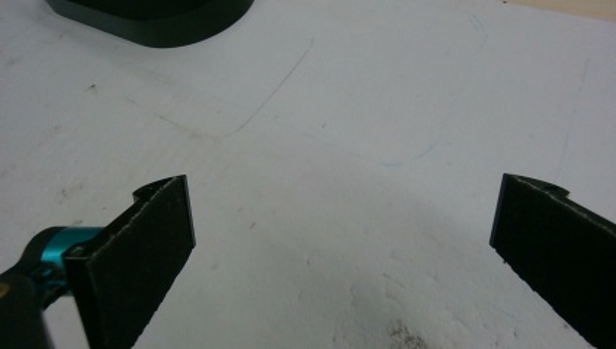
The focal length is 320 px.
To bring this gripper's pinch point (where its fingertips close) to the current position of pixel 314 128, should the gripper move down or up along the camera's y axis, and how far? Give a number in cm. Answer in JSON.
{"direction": "up", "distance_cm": 3.9}

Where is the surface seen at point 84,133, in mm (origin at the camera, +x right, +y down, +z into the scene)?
(-186, -34, 263)

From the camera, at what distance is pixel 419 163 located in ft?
0.668

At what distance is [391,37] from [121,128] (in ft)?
0.789

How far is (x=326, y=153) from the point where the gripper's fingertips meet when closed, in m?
0.107

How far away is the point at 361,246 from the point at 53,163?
0.248 meters

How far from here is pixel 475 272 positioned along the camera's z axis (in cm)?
16.5

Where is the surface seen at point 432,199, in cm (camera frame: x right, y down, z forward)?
(7.5, 1.6, 19.0)

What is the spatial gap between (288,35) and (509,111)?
194mm

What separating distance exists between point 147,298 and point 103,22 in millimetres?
357

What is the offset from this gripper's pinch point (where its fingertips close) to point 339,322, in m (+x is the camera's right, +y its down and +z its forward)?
(0.007, 0.070, 0.050)

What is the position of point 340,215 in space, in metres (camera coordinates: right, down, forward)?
(0.020, 0.025, 0.193)

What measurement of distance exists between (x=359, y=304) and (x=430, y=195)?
7.7 cm

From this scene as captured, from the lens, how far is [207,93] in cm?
26.6

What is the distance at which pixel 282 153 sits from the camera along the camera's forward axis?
0.223 m

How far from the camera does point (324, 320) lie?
164 mm

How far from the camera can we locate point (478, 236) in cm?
17.5

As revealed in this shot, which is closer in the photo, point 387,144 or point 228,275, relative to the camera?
point 228,275

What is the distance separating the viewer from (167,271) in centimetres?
7.8

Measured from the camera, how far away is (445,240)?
176mm

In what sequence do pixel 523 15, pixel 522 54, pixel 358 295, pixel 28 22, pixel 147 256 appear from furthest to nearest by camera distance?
pixel 28 22, pixel 523 15, pixel 522 54, pixel 358 295, pixel 147 256

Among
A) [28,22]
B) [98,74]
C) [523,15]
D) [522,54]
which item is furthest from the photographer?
[28,22]

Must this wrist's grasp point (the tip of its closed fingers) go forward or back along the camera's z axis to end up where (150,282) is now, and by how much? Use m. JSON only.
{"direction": "back", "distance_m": 0.041}

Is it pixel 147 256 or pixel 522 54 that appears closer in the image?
pixel 147 256

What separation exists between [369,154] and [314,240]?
0.227 feet

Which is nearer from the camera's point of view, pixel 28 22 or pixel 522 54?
pixel 522 54

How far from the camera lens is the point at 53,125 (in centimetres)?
27.3
